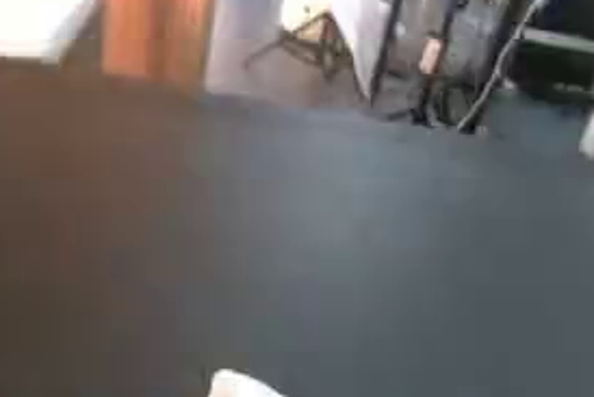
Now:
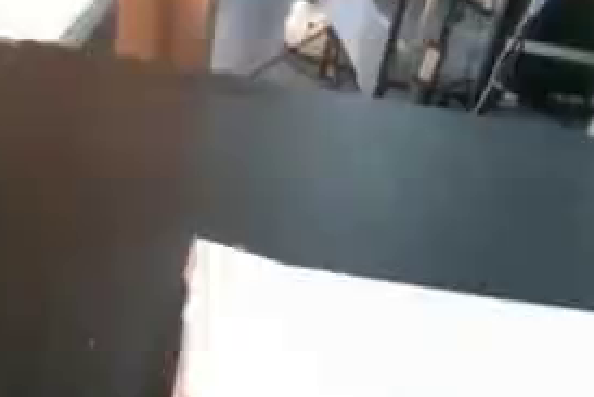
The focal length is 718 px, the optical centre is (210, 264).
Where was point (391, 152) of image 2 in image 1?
[417, 196]
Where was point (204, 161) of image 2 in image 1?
[205, 212]
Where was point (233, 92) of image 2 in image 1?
[236, 118]
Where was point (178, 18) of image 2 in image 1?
[174, 14]
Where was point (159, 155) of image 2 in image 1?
[153, 205]
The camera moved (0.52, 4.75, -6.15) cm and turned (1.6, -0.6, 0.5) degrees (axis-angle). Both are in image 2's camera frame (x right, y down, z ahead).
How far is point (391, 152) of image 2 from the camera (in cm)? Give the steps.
Same point in image 1: (417, 196)
Lens distortion: small
Corrected for the turn = (417, 196) rotated by (-1.6, 0.6, -0.5) degrees = (424, 214)
Parallax in y = 214 - 152 = 62 px
Pixels from centre = 214 - 264 = -50 px
Depth = (focal length * move down - pixels from centre * move ahead) / parallax = (718 * 4.75 - (-50) * (-6.15)) / 62 = (3410.5 - 307.5) / 62 = 3103 / 62 = 50.0 cm
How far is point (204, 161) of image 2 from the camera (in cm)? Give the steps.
Same point in image 1: (205, 212)
Lens distortion: small
Corrected for the turn = (205, 212) rotated by (-1.6, 0.6, -0.5) degrees = (212, 232)
Parallax in y = 232 - 161 = 71 px
Pixels from centre = 232 - 264 = -32 px
Depth = (focal length * move down - pixels from centre * move ahead) / parallax = (718 * 4.75 - (-32) * (-6.15)) / 71 = (3410.5 - 196.8) / 71 = 3213.7 / 71 = 45.3 cm
